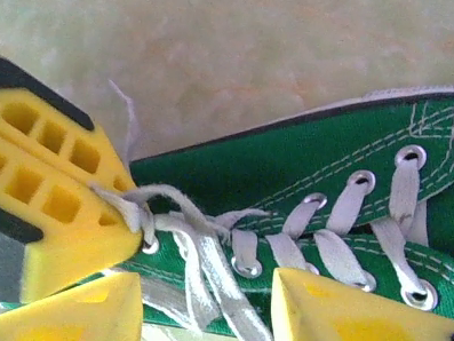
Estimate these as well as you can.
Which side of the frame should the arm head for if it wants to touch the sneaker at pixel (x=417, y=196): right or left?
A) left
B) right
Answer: B) right
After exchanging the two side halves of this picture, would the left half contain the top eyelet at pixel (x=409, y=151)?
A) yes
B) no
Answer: A) yes
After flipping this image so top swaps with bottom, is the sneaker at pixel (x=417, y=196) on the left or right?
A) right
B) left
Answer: A) right
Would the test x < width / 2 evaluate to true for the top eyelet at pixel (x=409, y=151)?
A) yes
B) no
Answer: B) no
